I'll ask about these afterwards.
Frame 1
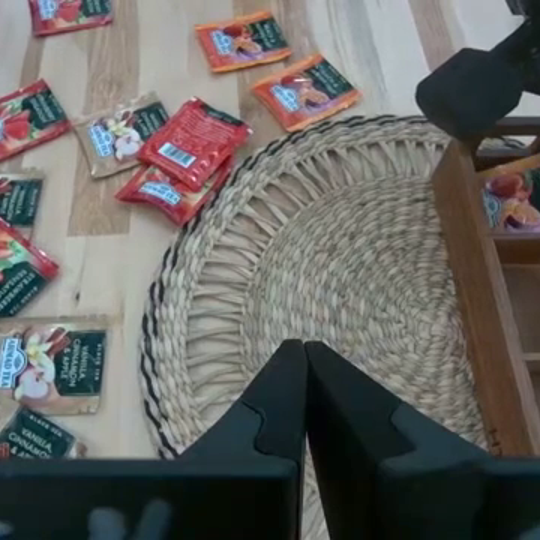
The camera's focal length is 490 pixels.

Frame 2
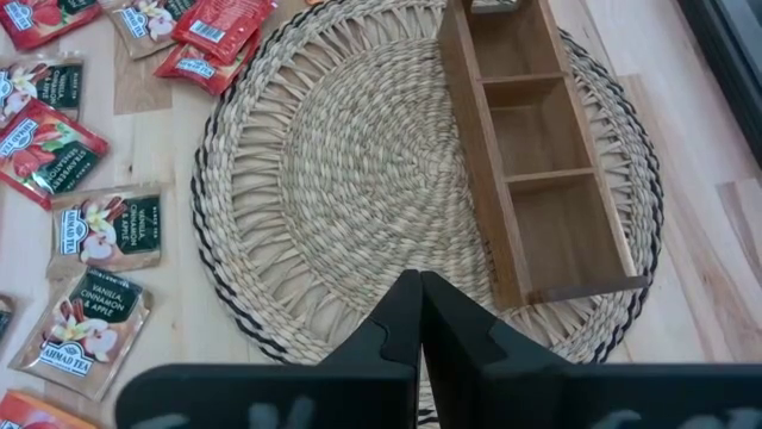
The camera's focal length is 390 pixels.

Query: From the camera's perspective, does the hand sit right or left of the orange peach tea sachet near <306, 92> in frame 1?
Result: Left.
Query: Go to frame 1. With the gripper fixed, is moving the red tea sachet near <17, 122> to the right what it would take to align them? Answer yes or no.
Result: Yes.
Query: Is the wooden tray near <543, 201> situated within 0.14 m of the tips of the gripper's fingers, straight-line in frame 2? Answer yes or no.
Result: No.
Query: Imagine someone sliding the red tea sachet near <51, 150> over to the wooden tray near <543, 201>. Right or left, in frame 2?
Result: Right.
